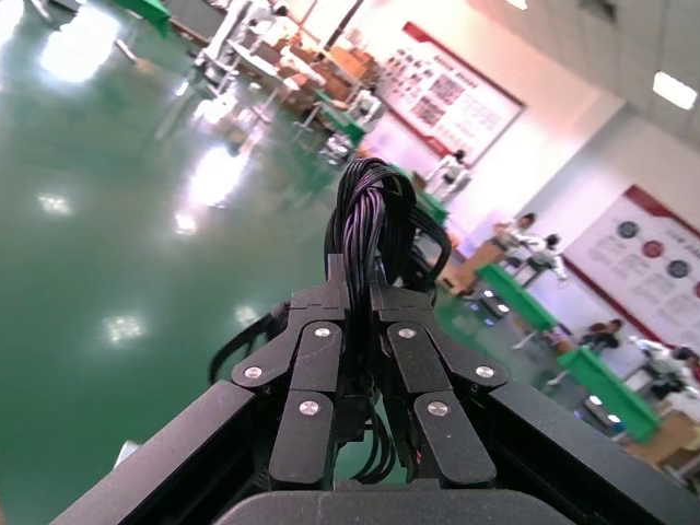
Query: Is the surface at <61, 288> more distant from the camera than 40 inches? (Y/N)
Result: Y
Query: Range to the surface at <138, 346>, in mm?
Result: 2121 millimeters, roughly.
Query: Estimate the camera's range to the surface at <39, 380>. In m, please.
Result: It's about 1.67 meters away.
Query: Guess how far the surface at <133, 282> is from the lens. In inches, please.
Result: About 96 inches.
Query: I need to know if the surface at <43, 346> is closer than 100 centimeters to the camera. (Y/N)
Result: N
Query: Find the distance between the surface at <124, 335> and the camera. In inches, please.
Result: Estimated at 83 inches.
